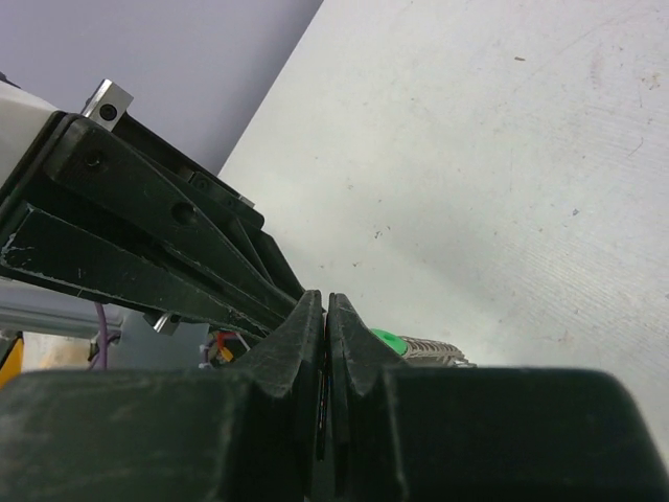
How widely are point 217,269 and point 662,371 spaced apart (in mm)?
317

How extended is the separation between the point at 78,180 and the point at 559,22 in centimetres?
47.1

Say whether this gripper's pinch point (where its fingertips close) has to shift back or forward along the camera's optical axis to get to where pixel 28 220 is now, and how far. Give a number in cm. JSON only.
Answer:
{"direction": "back", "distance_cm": 2.0}

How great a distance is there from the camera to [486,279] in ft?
1.257

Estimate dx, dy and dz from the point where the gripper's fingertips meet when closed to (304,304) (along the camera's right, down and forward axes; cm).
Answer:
(-0.6, -0.2, -2.1)

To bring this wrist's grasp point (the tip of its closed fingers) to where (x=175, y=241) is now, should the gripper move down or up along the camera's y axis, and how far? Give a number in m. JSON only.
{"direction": "up", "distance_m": 0.022}

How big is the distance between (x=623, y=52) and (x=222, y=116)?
1.907 ft

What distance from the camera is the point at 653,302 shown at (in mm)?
302

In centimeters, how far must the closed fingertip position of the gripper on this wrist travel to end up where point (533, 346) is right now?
26.6

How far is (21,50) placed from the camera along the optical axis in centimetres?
51.8

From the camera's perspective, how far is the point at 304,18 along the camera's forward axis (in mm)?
726

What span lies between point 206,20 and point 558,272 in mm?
610

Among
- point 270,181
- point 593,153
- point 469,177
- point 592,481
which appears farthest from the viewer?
point 270,181

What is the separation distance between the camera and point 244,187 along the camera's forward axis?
664 mm

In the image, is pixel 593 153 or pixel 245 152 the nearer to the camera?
pixel 593 153

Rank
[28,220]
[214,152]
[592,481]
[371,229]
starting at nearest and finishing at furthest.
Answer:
[592,481]
[28,220]
[371,229]
[214,152]

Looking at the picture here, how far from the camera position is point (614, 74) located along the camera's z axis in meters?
0.367

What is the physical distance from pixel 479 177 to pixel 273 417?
415mm

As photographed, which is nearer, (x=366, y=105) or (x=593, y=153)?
(x=593, y=153)

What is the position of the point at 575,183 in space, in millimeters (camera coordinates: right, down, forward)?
(214, -58, 360)

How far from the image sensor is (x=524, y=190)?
386 millimetres

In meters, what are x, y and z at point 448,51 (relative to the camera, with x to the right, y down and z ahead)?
(0.140, -0.237, 0.490)

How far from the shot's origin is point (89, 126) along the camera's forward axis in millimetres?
133

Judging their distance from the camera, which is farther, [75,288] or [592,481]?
[75,288]

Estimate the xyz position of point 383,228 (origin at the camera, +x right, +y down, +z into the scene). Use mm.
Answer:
(58, -24, 474)

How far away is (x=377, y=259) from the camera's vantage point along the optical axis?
46.5 cm

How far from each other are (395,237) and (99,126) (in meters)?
0.357
